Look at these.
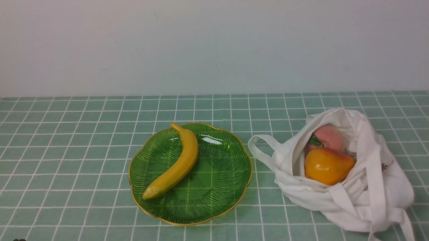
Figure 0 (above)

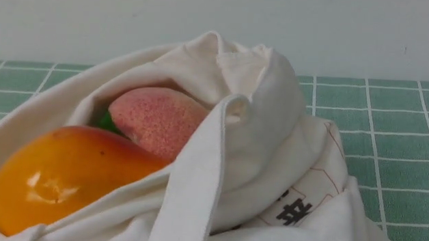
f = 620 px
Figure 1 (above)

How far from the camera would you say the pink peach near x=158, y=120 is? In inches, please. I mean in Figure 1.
~13.9 inches
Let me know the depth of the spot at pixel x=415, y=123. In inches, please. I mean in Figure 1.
~20.1 inches
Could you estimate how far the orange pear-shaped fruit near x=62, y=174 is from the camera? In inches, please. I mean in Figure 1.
~11.4 inches
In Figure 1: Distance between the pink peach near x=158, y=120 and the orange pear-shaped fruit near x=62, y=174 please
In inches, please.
~3.1 inches
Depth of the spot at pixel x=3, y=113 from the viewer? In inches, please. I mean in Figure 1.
~21.4 inches
